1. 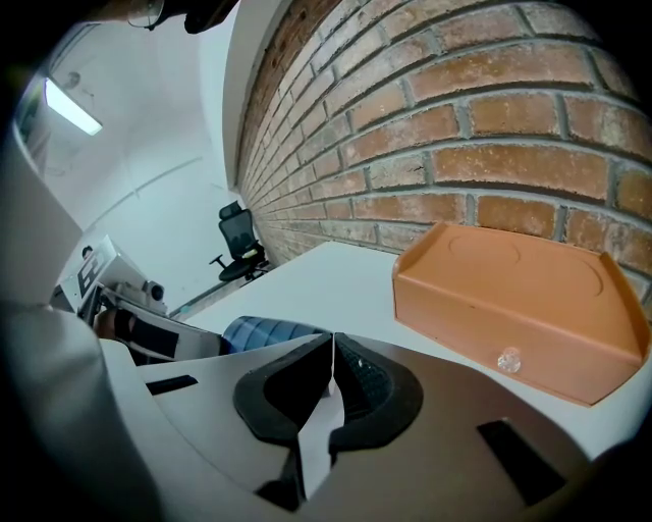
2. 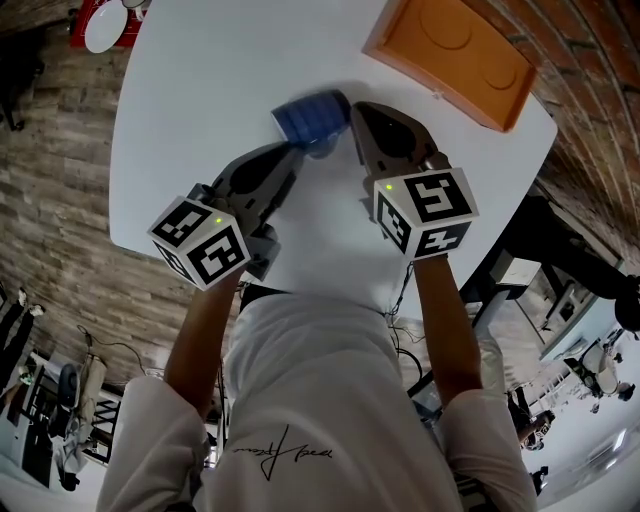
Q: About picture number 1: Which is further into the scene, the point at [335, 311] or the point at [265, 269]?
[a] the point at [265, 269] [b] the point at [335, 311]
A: [a]
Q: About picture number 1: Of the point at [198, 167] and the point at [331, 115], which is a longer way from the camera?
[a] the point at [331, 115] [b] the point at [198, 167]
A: [b]
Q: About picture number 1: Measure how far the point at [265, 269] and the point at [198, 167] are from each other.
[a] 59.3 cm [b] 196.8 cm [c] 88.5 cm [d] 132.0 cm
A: [b]
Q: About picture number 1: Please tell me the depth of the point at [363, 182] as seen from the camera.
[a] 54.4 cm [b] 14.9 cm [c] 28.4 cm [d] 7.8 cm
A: [c]
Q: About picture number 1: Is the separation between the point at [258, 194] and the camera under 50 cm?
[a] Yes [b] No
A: [b]
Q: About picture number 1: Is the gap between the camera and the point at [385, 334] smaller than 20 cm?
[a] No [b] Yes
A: [b]
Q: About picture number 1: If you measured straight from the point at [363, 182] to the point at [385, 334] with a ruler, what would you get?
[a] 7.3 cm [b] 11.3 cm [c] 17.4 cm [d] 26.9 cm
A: [d]
